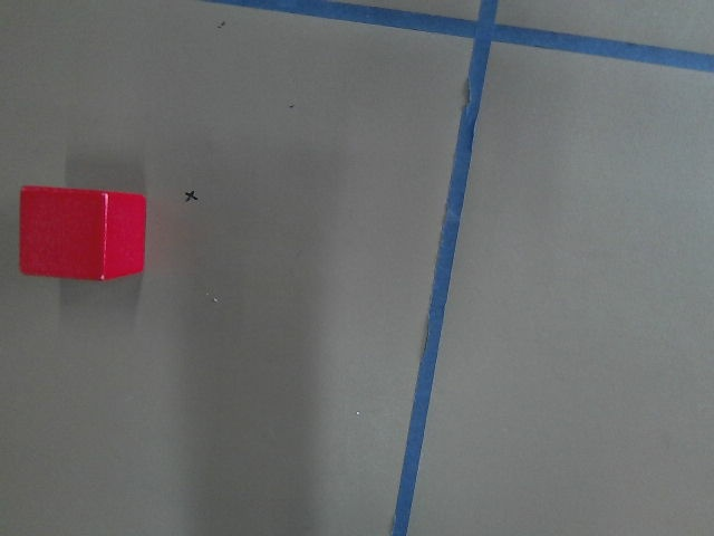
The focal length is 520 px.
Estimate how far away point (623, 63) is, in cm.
30.9
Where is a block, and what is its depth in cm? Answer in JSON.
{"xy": [78, 233], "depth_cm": 28.7}
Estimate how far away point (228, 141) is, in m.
0.324
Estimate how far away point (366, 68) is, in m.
0.315
